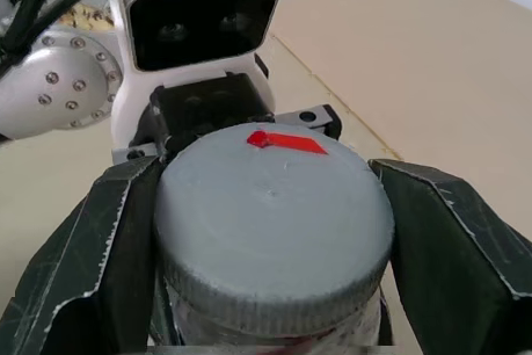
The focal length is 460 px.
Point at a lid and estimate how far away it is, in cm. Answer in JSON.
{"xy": [275, 233], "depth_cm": 8.3}
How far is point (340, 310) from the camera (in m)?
0.08
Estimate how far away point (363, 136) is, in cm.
43.5
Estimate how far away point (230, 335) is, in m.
0.08
